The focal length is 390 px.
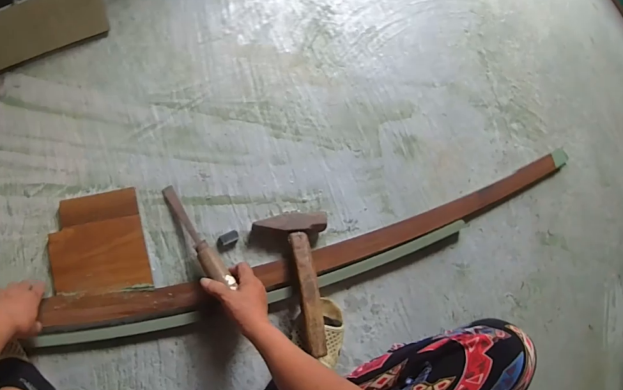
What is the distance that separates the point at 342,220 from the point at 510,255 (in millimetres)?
446

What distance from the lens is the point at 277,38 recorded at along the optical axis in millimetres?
771

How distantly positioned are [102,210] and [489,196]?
0.776 meters

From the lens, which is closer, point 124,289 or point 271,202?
point 124,289

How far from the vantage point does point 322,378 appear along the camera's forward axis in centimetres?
41.6

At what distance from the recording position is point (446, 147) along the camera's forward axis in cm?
82.6

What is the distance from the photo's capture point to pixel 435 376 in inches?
15.02

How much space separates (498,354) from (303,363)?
8.90 inches

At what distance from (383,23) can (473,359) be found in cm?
75.8

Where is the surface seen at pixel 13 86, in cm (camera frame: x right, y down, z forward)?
(-58.1, -20.1, 59.0)

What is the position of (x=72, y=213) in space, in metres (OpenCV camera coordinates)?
(-0.395, 0.045, 0.574)

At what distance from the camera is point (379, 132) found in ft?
2.584

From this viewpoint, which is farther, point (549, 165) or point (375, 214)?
point (549, 165)

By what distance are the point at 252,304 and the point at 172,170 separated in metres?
0.276

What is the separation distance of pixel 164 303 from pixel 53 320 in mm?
190

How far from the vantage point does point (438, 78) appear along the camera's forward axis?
0.875 meters

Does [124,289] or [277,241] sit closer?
[124,289]

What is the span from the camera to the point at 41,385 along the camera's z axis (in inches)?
18.57

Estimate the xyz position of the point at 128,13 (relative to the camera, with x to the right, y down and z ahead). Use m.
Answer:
(-0.369, -0.375, 0.684)

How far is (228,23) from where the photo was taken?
74.7 centimetres

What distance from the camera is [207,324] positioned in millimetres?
610
